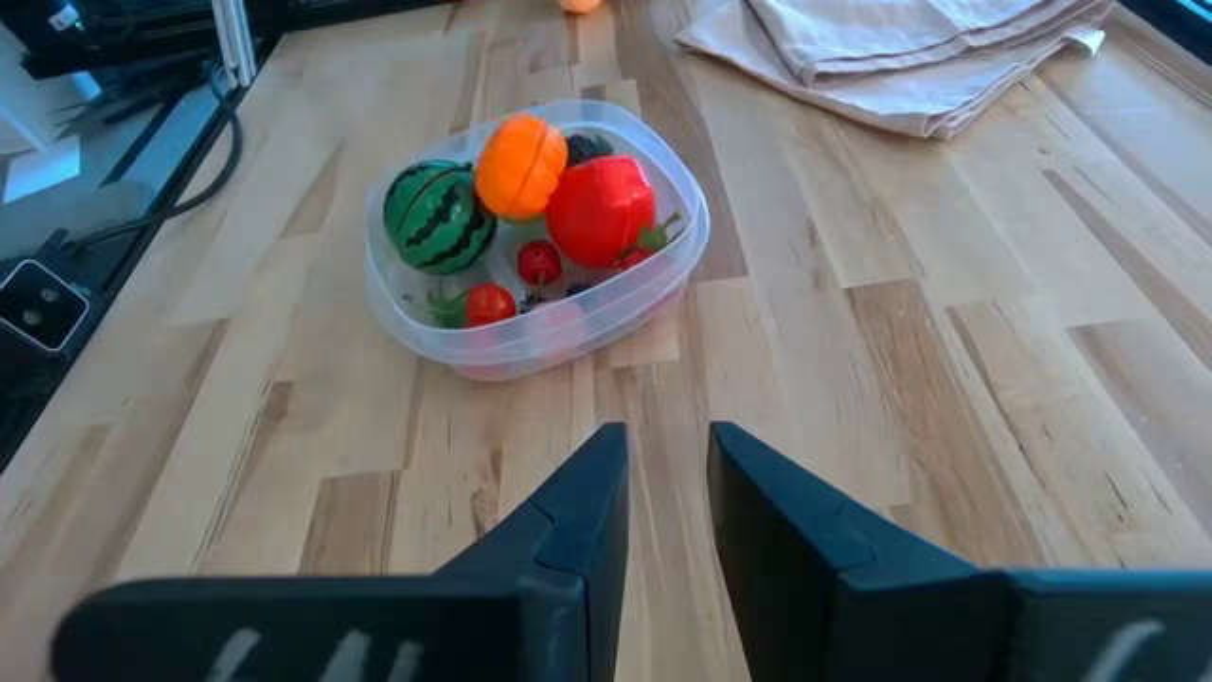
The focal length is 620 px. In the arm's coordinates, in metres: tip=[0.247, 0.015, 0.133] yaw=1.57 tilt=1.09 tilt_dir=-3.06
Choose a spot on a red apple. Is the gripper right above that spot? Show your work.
Red apple: pixel (601, 205)
Going straight down, the gripper lands at: (709, 658)
Error right in the image ≈ -0.032 m
Error up in the image ≈ 0.186 m
Image right, in the arm's axes = (cos(yaw), sin(yaw)) = (cos(1.57), sin(1.57)) = (0.001, 1.000)
Image up, in the arm's axes = (-sin(yaw), cos(yaw)) = (-1.000, 0.001)
Move = error right × image right + error up × image up = -0.032 × (0.001, 1.000) + 0.186 × (-1.000, 0.001) = (-0.186, -0.032) m
Target = tip + move = (0.247, 0.015) + (-0.186, -0.032) = (0.061, -0.017) m
Length of the move = √((-0.186)² + (-0.032)²) = 0.189 m
Lined up (within 0.02 m)? 0.189 ≥ 0.02, so no
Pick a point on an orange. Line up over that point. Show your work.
Orange: pixel (521, 163)
Going straight down, the gripper lands at: (709, 658)
Error right in the image ≈ -0.068 m
Error up in the image ≈ 0.199 m
Image right, in the arm's axes = (cos(yaw), sin(yaw)) = (cos(1.57), sin(1.57)) = (0.001, 1.000)
Image up, in the arm's axes = (-sin(yaw), cos(yaw)) = (-1.000, 0.001)
Move = error right × image right + error up × image up = -0.068 × (0.001, 1.000) + 0.199 × (-1.000, 0.001) = (-0.199, -0.068) m
Target = tip + move = (0.247, 0.015) + (-0.199, -0.068) = (0.048, -0.053) m
Length of the move = √((-0.199)² + (-0.068)²) = 0.210 m
Lined up to begin with (within 0.02 m)? 0.210 ≥ 0.02, so no
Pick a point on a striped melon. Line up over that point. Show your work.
Striped melon: pixel (432, 213)
Going straight down, the gripper lands at: (709, 658)
Error right in the image ≈ -0.116 m
Error up in the image ≈ 0.189 m
Image right, in the arm's axes = (cos(yaw), sin(yaw)) = (cos(1.57), sin(1.57)) = (0.001, 1.000)
Image up, in the arm's axes = (-sin(yaw), cos(yaw)) = (-1.000, 0.001)
Move = error right × image right + error up × image up = -0.116 × (0.001, 1.000) + 0.189 × (-1.000, 0.001) = (-0.189, -0.116) m
Target = tip + move = (0.247, 0.015) + (-0.189, -0.116) = (0.058, -0.101) m
Length of the move = √((-0.189)² + (-0.116)²) = 0.222 m
Lined up to begin with (within 0.02 m)? 0.222 ≥ 0.02, so no
